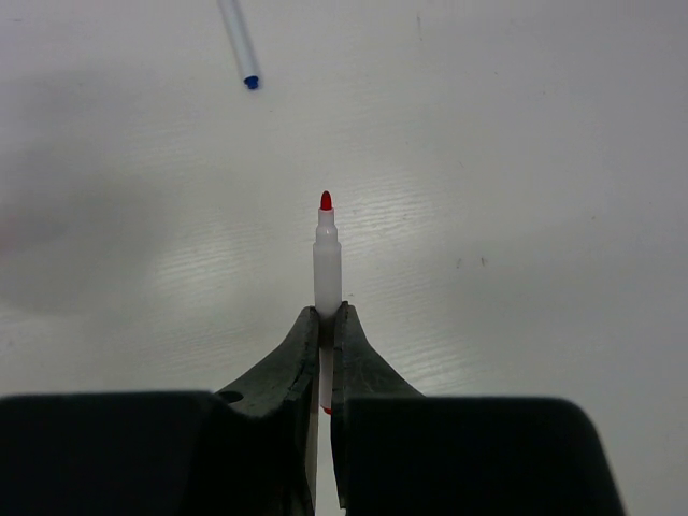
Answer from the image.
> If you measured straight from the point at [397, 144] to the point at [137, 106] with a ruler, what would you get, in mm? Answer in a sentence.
The point at [137, 106] lies at a distance from the point at [397, 144] of about 169 millimeters.
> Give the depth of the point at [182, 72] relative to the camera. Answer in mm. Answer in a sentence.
The point at [182, 72] appears at a camera distance of 271 millimeters.
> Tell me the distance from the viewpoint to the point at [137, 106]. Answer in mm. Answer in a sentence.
The distance between the camera and the point at [137, 106] comes out to 269 millimeters.
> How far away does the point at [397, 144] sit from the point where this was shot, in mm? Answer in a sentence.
In this image, the depth of the point at [397, 144] is roughly 280 millimeters.
